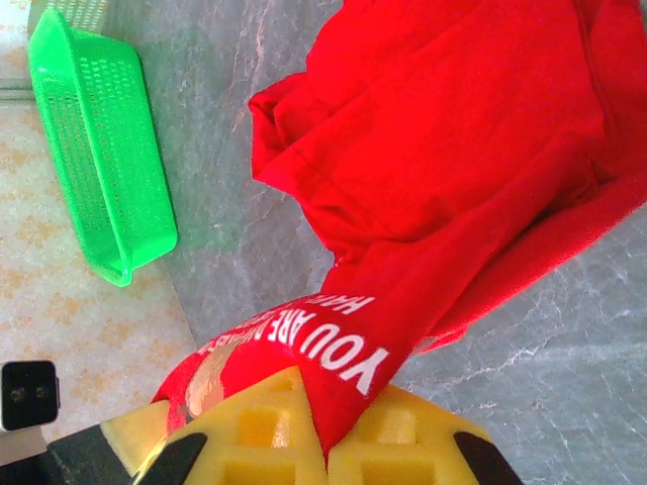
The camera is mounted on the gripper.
| measured distance the surface at (219, 78) to the surface at (123, 462) | 36.7 cm |
| closer to camera (the surface at (361, 393) vs the surface at (123, 462)) | the surface at (361, 393) |
| depth order the surface at (564, 41) vs the surface at (219, 78) - farther | the surface at (219, 78) |
| d(the surface at (249, 246), the surface at (361, 393)) | 41.7 cm |
| distance between the surface at (622, 217) and the surface at (564, 41) | 8.9 cm |
| nearer the camera, the surface at (249, 246) or the surface at (622, 217) | the surface at (622, 217) |
